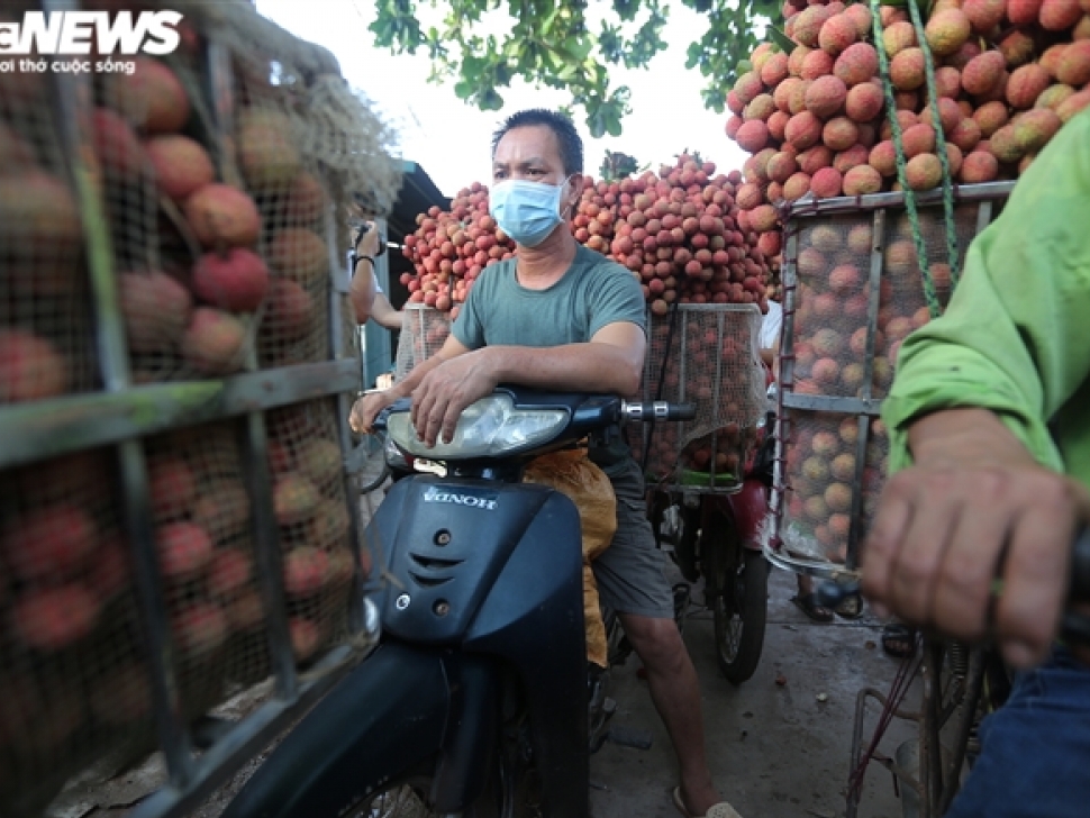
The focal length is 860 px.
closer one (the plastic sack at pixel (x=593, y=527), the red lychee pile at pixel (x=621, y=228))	plastic sack
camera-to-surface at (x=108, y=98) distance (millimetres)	567
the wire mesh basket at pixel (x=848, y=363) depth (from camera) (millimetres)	1162
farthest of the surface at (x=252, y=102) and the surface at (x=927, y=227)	surface at (x=927, y=227)
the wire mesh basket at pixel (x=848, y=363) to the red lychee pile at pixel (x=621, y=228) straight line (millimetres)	947
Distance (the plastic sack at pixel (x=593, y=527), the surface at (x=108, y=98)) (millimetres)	889
